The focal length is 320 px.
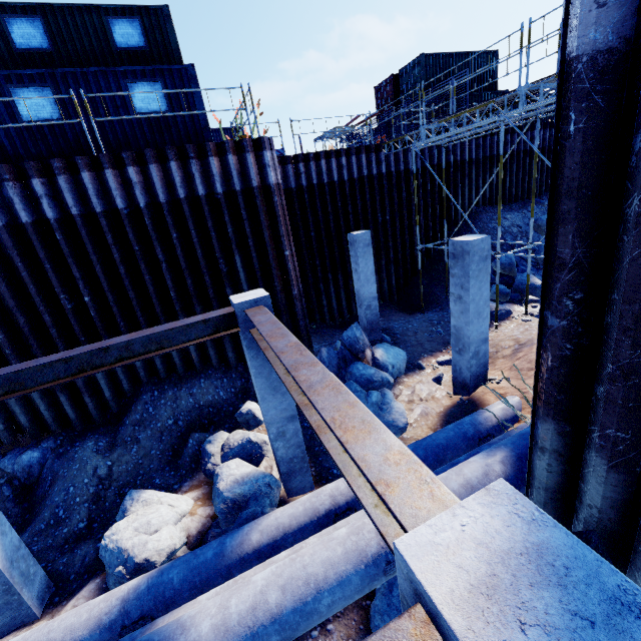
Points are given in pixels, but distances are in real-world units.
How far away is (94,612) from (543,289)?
275 inches

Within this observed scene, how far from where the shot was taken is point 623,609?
100 cm

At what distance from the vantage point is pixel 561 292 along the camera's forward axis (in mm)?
2809

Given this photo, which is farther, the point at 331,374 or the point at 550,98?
the point at 550,98

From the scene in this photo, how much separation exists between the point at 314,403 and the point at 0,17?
51.2 ft

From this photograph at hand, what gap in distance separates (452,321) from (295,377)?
6080 mm

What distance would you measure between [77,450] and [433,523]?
9.82 m

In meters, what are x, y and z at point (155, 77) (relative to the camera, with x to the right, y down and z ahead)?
(-4.95, -7.30, 9.63)

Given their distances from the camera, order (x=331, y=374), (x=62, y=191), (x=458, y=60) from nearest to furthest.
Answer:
(x=331, y=374), (x=62, y=191), (x=458, y=60)

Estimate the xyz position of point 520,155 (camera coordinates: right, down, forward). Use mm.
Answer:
(11095, -9149, 17797)

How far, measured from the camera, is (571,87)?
92.3 inches

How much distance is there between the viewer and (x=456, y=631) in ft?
3.34

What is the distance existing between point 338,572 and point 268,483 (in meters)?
3.02

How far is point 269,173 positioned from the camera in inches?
364

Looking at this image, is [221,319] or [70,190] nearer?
[221,319]

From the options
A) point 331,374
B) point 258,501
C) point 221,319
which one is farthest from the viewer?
point 258,501

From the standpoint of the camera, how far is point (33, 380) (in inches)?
183

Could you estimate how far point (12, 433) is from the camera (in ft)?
28.1

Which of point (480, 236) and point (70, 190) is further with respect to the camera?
point (70, 190)

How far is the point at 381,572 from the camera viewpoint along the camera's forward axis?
365cm

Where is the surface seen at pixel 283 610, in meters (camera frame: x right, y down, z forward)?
(-0.38, 3.01, 3.33)

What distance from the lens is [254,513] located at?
573cm

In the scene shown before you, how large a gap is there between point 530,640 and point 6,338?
10.9 m
